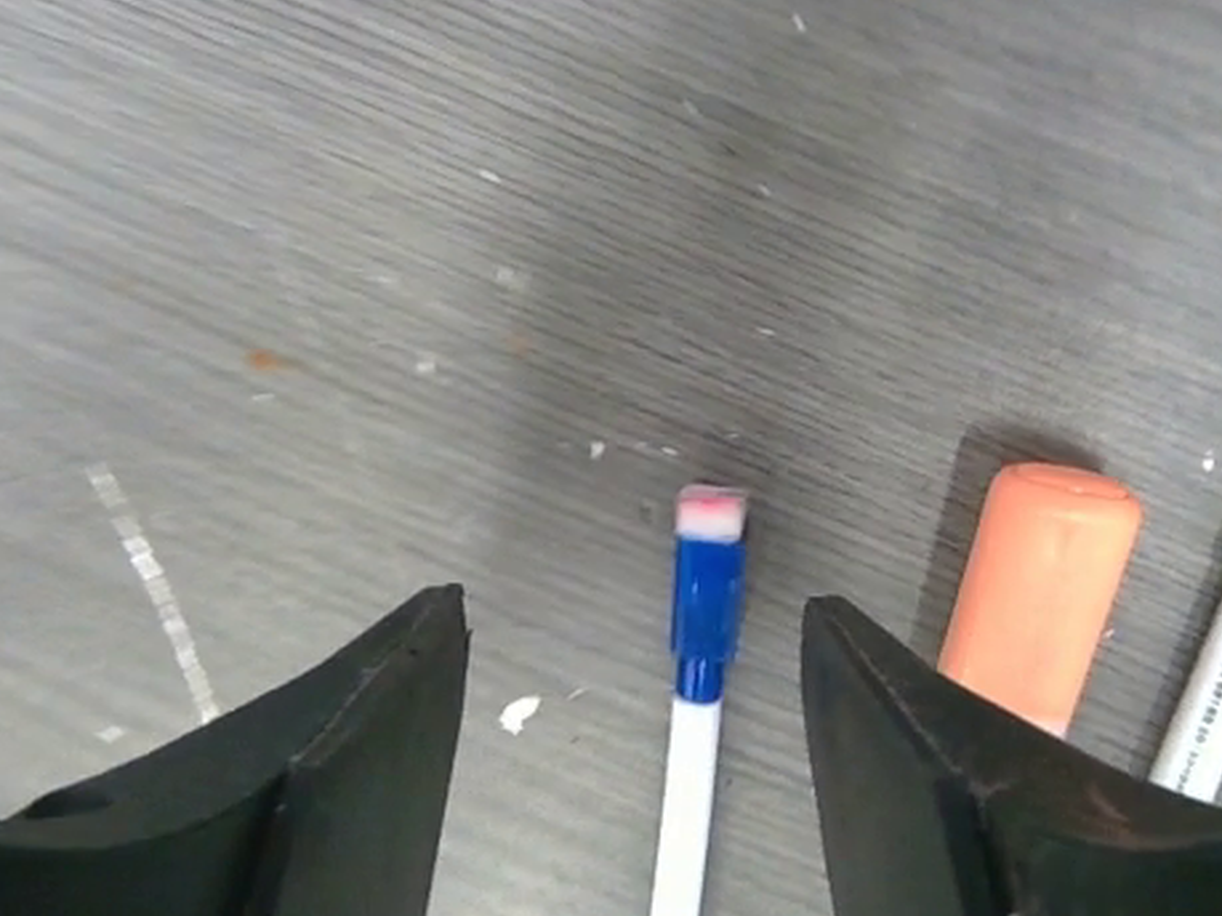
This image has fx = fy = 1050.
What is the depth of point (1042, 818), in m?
0.068
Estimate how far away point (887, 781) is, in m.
0.099
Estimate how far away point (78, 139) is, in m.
0.187
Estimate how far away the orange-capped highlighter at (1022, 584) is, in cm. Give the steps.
True size ≈ 2.3 cm
Edges: (966, 564), (1107, 614)
Size in the image = √((1107 − 966)² + (614 − 564)²) = 150 px
Distance from the camera = focal length × true size / size in the image = 1050 × 2.3 / 150 = 16.1 cm
